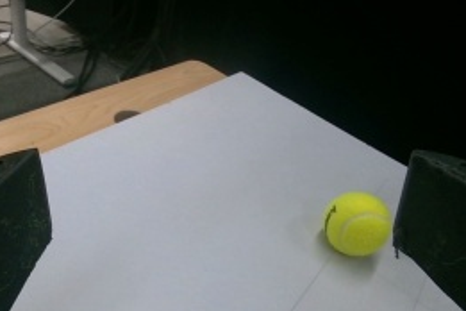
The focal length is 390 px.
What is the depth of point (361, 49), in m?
1.120
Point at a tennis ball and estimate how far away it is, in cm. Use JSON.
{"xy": [357, 224], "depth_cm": 37.9}
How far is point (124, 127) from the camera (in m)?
0.490
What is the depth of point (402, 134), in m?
1.113
